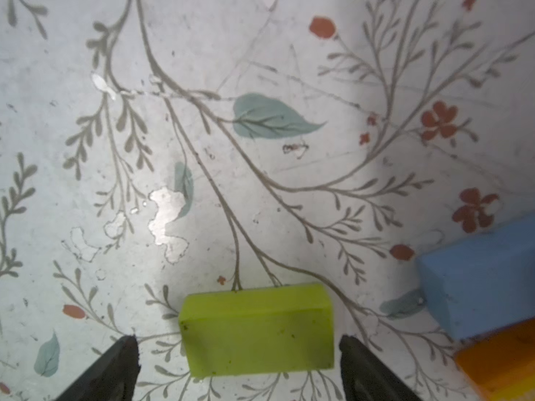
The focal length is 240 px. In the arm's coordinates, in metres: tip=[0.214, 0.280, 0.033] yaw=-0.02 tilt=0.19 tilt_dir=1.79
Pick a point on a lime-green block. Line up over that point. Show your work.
Lime-green block: at (250, 331)
Where the gripper would land: (237, 344)
Error right in the image ≈ 0.005 m
Error up in the image ≈ 0.006 m
Image right, in the arm's axes = (cos(yaw), sin(yaw)) = (cos(-0.02), sin(-0.02)) = (1.000, -0.020)
Image up, in the arm's axes = (-sin(yaw), cos(yaw)) = (0.020, 1.000)
Move = error right · image right + error up · image up = 0.005 · (1.000, -0.020) + 0.006 · (0.020, 1.000) = (0.005, 0.006) m
New position = tip + move = (0.214, 0.280) + (0.005, 0.006) = (0.219, 0.286) m
Length of the move = √(0.005² + 0.006²) = 0.008 m
Lined up before the move (within 0.02 m)? 0.008 < 0.02, so yes
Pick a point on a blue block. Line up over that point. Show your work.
Blue block: at (490, 282)
Where the gripper would land: (237, 344)
Error right in the image ≈ 0.088 m
Error up in the image ≈ 0.030 m
Image right, in the arm's axes = (cos(yaw), sin(yaw)) = (cos(-0.02), sin(-0.02)) = (1.000, -0.020)
Image up, in the arm's axes = (-sin(yaw), cos(yaw)) = (0.020, 1.000)
Move = error right · image right + error up · image up = 0.088 · (1.000, -0.020) + 0.030 · (0.020, 1.000) = (0.089, 0.028) m
New position = tip + move = (0.214, 0.280) + (0.089, 0.028) = (0.303, 0.308) m
Length of the move = √(0.089² + 0.028²) = 0.093 m
Lined up before the move (within 0.02 m)? 0.093 ≥ 0.02, so no
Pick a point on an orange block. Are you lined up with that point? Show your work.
Orange block: at (524, 368)
Where the gripper would land: (237, 344)
Error right in the image ≈ 0.113 m
Error up in the image ≈ -0.007 m
Image right, in the arm's axes = (cos(yaw), sin(yaw)) = (cos(-0.02), sin(-0.02)) = (1.000, -0.020)
Image up, in the arm's axes = (-sin(yaw), cos(yaw)) = (0.020, 1.000)
Move = error right · image right + error up · image up = 0.113 · (1.000, -0.020) + (-0.007) · (0.020, 1.000) = (0.113, -0.009) m
New position = tip + move = (0.214, 0.280) + (0.113, -0.009) = (0.327, 0.271) m
Length of the move = √(0.113² + (-0.009)²) = 0.113 m
Lined up (within 0.02 m)? 0.113 ≥ 0.02, so no
